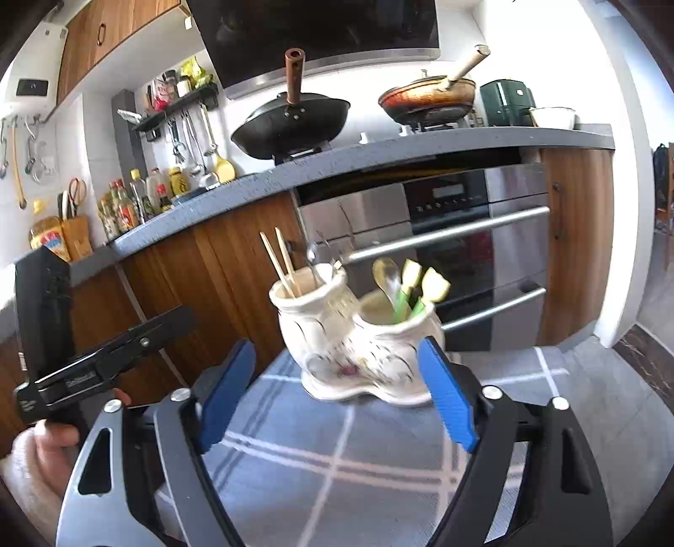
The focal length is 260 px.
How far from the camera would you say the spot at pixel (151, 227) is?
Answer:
about 17.0 inches
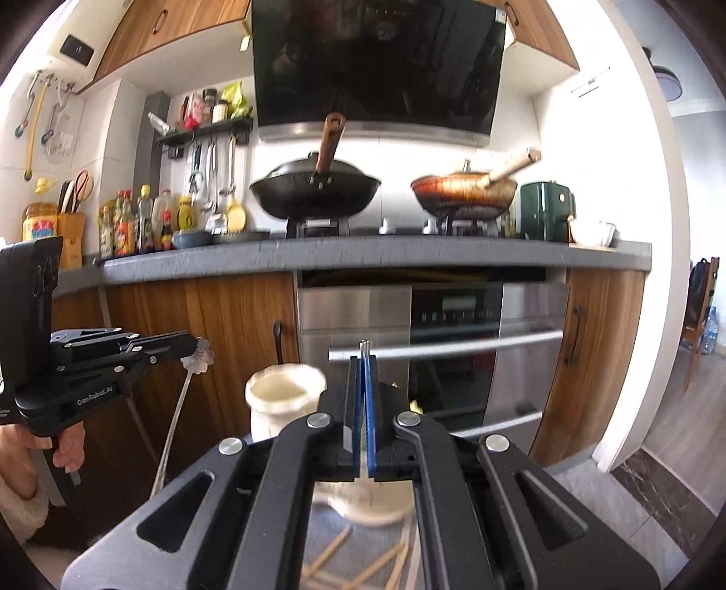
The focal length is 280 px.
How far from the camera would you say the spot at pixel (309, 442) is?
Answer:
about 2.8 inches
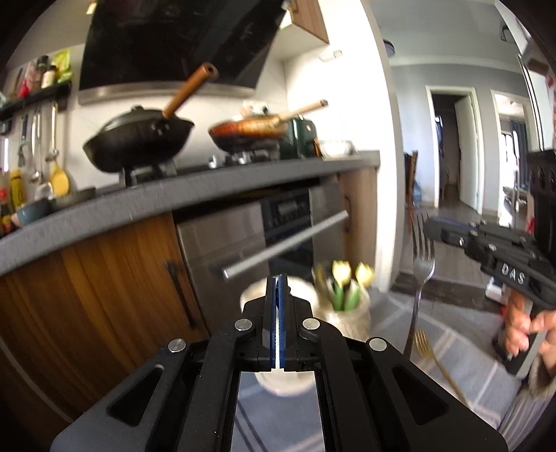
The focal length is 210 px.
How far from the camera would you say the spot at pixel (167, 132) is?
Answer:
about 17.3 inches
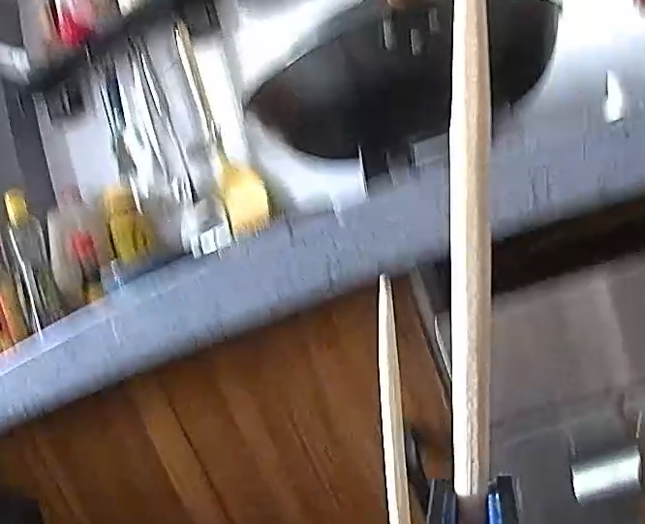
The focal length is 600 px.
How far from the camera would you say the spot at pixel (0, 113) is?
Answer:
about 39.8 inches
